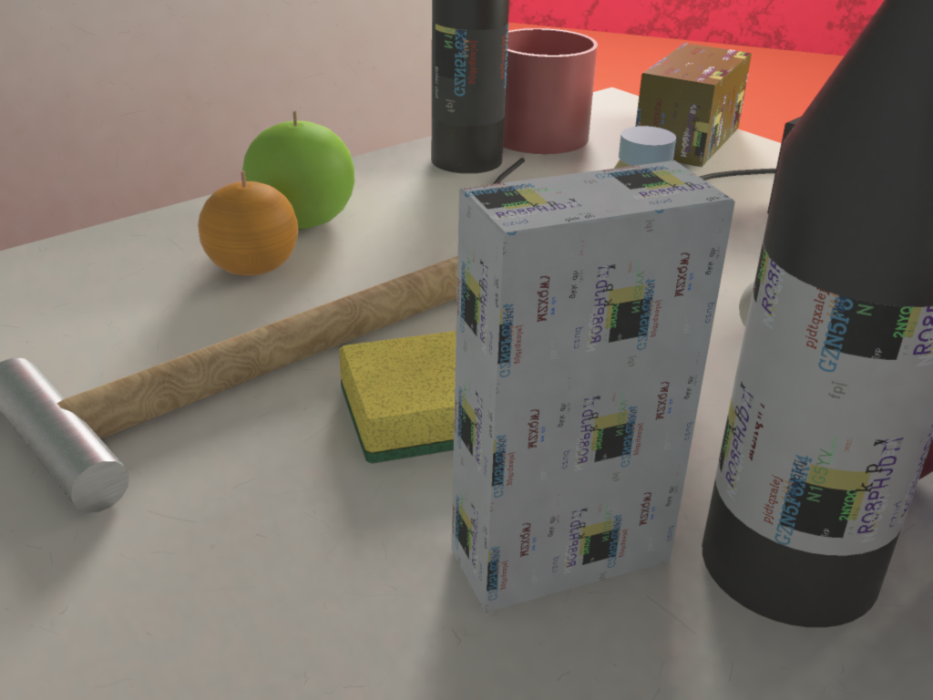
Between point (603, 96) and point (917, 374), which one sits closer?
point (917, 374)

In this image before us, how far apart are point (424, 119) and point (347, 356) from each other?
680 mm

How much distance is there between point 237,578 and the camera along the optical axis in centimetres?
41.9

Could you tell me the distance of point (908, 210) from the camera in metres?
0.31

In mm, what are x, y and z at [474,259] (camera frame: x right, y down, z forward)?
(3, -32, 345)

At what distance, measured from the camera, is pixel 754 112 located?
10.018 feet

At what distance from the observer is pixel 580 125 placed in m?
0.85

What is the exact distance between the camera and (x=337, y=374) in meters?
0.55

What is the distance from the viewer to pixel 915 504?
0.47 metres

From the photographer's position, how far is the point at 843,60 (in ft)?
1.07

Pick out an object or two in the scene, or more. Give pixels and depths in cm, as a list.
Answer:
- box (695, 98): 80.8 cm
- hammer (190, 381): 51.0 cm

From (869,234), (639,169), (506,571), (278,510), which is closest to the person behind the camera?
(869,234)

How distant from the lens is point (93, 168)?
0.91 meters

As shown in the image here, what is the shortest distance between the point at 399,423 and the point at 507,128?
17.36 inches

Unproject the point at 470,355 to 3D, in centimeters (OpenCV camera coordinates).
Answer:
(0.2, 0.2, 36.6)

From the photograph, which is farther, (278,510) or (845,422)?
(278,510)

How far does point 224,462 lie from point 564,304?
0.22m

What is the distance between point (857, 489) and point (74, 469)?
32.7 centimetres
